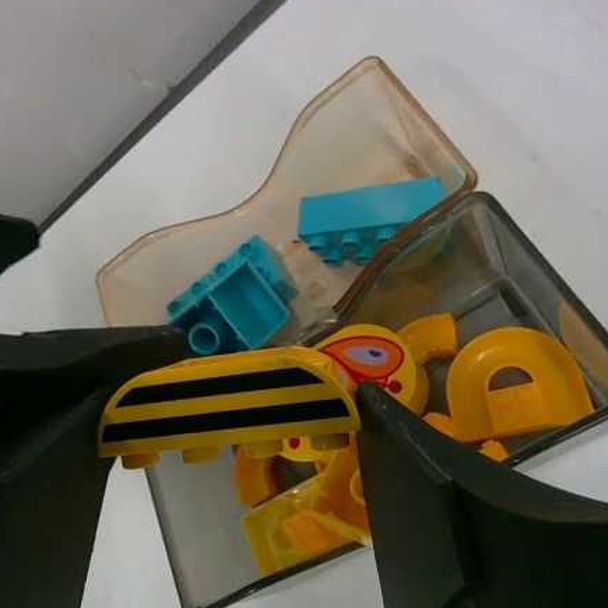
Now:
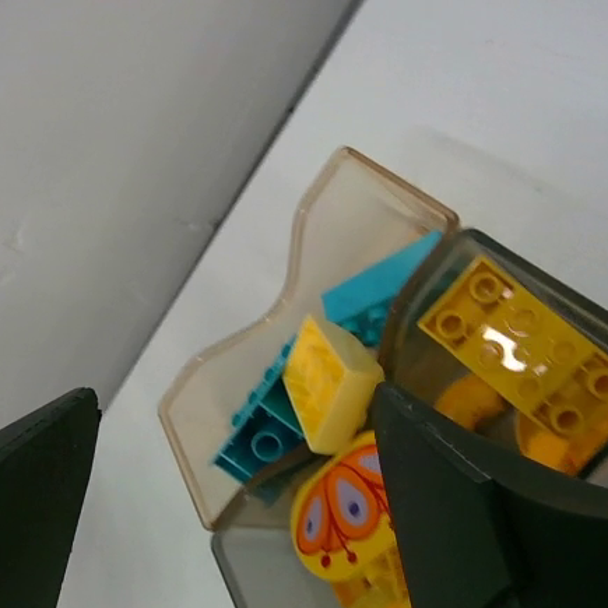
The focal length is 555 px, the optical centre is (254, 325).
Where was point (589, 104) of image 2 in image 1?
[606, 91]
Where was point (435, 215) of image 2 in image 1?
[451, 166]
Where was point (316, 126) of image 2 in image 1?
[322, 15]
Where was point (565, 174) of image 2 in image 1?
[562, 154]
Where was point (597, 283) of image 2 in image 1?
[559, 268]
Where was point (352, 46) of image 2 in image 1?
out of view
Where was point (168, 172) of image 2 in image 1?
[139, 10]
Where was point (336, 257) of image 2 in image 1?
[319, 169]
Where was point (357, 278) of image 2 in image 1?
[338, 198]
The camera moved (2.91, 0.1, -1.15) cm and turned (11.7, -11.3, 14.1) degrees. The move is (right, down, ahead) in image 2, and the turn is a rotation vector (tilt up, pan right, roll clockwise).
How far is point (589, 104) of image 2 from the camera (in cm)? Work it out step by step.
Same point in image 1: (606, 91)
Lens distortion: small
Corrected for the turn = (606, 91) rotated by (-11.7, 11.3, -14.1) degrees = (680, 97)
Disparity in x = 680 - 589 = 91 px
Pixels from centre = 680 - 254 = 426 px
Depth = (focal length · move right - pixels from centre · move ahead) / disparity = (555 · 2.91 - 426 · (-1.15)) / 91 = (1615.05 - (-489.9)) / 91 = 2104.95 / 91 = 23.1 cm
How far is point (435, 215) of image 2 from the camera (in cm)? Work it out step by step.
Same point in image 1: (451, 166)
Lens distortion: small
Corrected for the turn = (451, 166) rotated by (-11.7, 11.3, -14.1) degrees = (537, 216)
Disparity in x = 537 - 435 = 102 px
Pixels from centre = 537 - 254 = 283 px
Depth = (focal length · move right - pixels from centre · move ahead) / disparity = (555 · 2.91 - 283 · (-1.15)) / 102 = (1615.05 - (-325.45)) / 102 = 1940.5 / 102 = 19.0 cm
